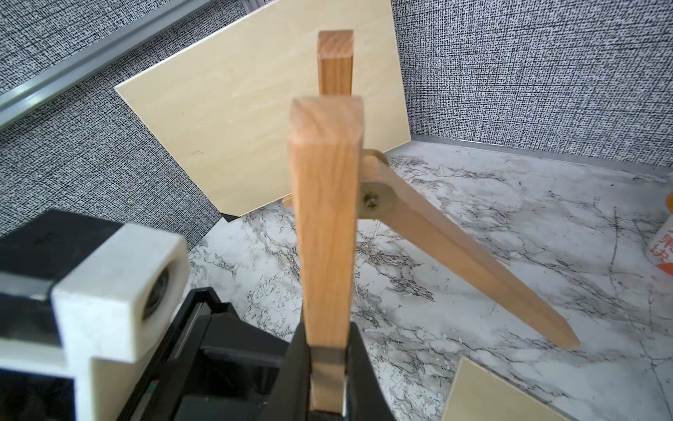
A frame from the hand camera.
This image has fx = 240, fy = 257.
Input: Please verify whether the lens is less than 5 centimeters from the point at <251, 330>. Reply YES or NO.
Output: NO.
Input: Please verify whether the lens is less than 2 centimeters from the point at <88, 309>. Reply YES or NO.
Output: NO.
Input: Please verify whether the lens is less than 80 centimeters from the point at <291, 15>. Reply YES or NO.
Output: YES.
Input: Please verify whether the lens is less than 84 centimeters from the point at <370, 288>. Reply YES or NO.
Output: YES.
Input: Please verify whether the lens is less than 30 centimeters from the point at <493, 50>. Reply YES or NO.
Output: NO.
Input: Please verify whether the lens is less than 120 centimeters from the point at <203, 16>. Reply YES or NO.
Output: YES.
